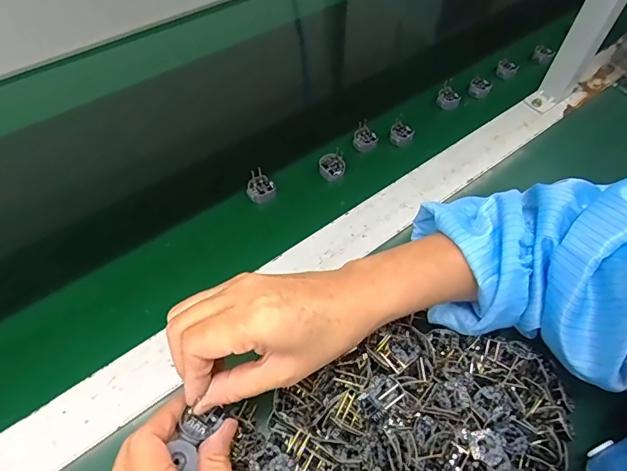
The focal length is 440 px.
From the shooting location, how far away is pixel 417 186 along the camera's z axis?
46.2 cm

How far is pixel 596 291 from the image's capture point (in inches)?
11.95

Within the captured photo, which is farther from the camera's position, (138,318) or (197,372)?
(138,318)

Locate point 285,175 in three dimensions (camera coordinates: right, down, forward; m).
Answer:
(-0.030, -0.066, 0.486)

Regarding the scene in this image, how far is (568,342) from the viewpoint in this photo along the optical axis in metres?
0.307

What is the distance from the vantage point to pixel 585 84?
54.8 centimetres

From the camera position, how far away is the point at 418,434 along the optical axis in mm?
315

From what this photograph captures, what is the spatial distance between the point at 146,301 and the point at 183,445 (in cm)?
16.7

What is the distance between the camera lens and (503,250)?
306 mm

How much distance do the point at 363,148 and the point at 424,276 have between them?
24.0cm

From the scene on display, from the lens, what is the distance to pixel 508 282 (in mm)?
304

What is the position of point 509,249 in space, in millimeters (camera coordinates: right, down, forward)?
(139, 10, 305)

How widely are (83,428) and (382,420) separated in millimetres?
222

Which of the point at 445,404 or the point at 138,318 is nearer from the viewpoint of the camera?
the point at 445,404

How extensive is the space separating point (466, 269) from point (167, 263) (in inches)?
10.60

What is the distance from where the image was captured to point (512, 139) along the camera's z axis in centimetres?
49.8

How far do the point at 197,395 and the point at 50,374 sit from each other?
0.183 metres

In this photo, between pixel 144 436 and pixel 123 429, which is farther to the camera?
pixel 123 429

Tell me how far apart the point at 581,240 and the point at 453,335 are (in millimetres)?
116

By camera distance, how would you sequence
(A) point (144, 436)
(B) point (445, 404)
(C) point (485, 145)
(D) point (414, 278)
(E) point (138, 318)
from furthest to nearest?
(C) point (485, 145) > (E) point (138, 318) > (B) point (445, 404) > (D) point (414, 278) > (A) point (144, 436)

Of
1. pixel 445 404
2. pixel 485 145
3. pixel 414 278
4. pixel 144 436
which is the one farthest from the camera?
pixel 485 145

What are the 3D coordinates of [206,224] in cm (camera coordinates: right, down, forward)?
(-10.6, -1.1, 45.1)

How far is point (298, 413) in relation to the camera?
33.8cm
